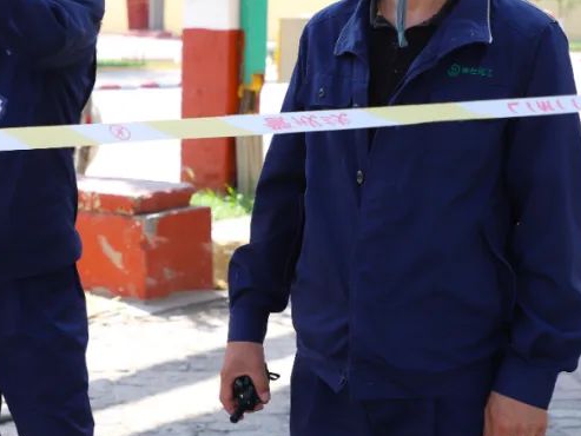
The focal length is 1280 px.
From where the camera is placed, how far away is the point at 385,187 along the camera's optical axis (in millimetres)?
2432

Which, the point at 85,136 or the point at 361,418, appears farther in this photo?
the point at 85,136

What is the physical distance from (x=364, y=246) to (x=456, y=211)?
19 cm

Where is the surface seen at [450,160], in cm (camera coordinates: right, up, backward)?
(30, 11, -242)

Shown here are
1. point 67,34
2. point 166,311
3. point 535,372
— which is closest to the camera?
point 535,372

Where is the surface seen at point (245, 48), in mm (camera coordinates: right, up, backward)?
(-386, 1462, -10981)

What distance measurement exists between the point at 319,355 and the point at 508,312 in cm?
37

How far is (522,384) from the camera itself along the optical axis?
2.41 metres

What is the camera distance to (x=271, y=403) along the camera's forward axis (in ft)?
18.7

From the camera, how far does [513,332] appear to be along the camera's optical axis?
8.05 feet

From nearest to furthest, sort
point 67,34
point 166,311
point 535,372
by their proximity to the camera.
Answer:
1. point 535,372
2. point 67,34
3. point 166,311

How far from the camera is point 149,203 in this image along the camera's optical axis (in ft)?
24.3

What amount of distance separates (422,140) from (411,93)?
0.35 ft

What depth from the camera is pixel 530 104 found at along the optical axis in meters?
2.44

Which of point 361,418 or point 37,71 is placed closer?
point 361,418

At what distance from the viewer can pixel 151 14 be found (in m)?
56.7

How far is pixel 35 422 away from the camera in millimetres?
3136

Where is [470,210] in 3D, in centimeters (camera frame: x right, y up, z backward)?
(34, 2, -243)

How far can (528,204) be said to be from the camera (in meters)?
2.43

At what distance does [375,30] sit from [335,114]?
211mm

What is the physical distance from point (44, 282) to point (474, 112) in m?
1.28

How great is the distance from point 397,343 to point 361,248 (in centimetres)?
19

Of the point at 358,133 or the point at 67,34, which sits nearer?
the point at 358,133
